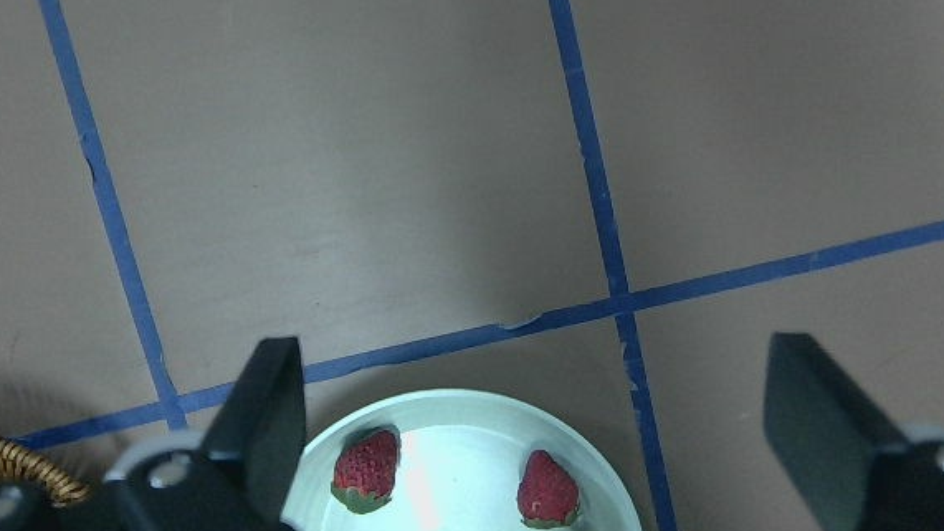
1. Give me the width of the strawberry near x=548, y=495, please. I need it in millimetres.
About 29 mm, judging by the image.
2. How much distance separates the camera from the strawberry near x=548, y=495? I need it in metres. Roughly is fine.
Its depth is about 0.37 m.
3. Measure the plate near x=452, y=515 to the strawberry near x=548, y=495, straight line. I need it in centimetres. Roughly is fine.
Just about 6 cm.
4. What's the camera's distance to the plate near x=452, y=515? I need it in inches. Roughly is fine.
16 in from the camera.
